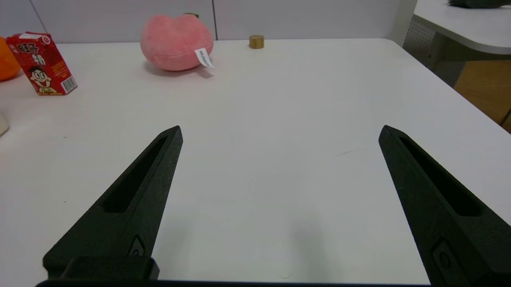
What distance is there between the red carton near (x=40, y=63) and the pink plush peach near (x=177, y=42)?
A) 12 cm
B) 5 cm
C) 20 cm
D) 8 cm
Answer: C
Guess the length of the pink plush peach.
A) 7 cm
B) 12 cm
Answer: B
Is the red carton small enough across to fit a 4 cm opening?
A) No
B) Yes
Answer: A
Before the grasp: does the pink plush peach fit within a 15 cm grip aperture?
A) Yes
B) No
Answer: A
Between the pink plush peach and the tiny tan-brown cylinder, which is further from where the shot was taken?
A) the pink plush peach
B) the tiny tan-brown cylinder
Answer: B
